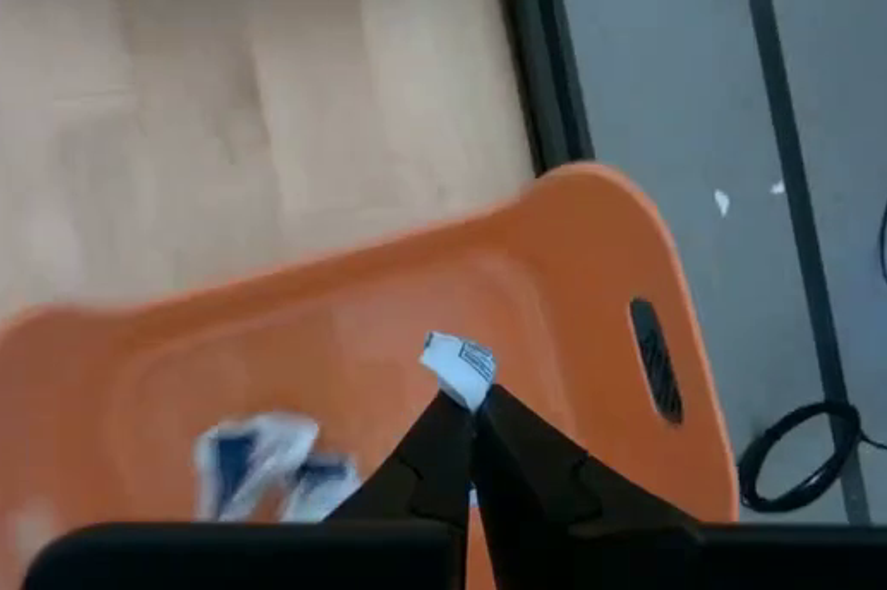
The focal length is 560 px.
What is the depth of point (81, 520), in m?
0.168
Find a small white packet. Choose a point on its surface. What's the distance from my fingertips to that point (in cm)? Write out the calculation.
Where the fingertips would meet: at (466, 406), depth: about 10.9 cm
Small white packet: at (458, 364), depth: about 9.9 cm
Forward = object depth - fingertip depth = 9.9 - 10.9 = -1.0 cm
Right of the fingertips: about -0.2 cm
Down from the fingertips: about -0.9 cm
Total distance = sqrt(forward^2 + right^2 + down^2) = sqrt((-1.0)^2 + (-0.2)^2 + (-0.9)^2) = 1.4 cm
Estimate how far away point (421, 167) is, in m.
0.235
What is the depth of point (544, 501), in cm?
6.2
